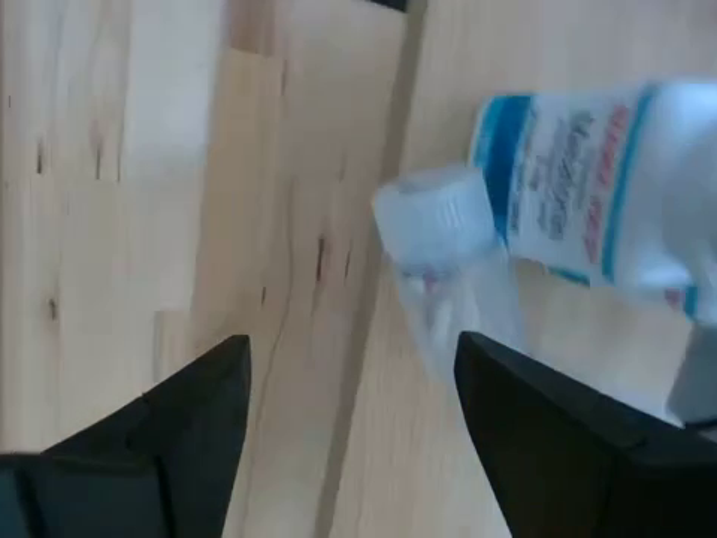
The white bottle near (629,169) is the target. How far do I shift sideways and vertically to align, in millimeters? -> 63 to the right, 39 up
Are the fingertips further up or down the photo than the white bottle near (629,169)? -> down
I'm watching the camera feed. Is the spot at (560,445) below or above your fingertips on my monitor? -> below
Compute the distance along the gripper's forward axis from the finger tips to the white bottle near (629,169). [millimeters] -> 16
